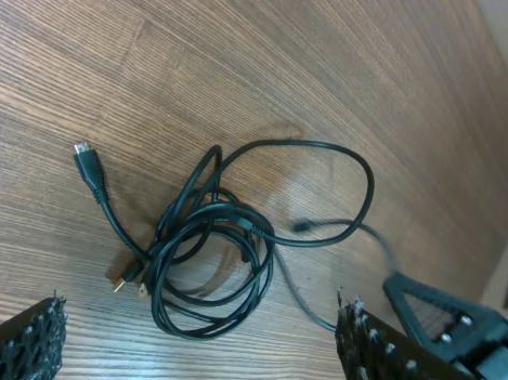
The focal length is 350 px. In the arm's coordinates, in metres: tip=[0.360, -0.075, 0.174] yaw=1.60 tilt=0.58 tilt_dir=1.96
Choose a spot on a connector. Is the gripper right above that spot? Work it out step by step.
Connector: at (87, 157)
Where the gripper would land: (68, 182)
Gap right in the picture ≈ 0.015 m
Gap up in the picture ≈ 0.018 m
Picture right, in the arm's axes = (cos(yaw), sin(yaw)) = (cos(1.60), sin(1.60)) = (-0.029, 1.000)
Picture up, in the arm's axes = (-sin(yaw), cos(yaw)) = (-1.000, -0.029)
Move = gap right × picture right + gap up × picture up = 0.015 × (-0.029, 1.000) + 0.018 × (-1.000, -0.029) = (-0.018, 0.014) m
Goal = tip + move = (0.360, -0.075) + (-0.018, 0.014) = (0.342, -0.061) m
Distance to move = √((-0.018)² + 0.014²) = 0.023 m
Lined up (within 0.02 m)? 0.023 ≥ 0.02, so no
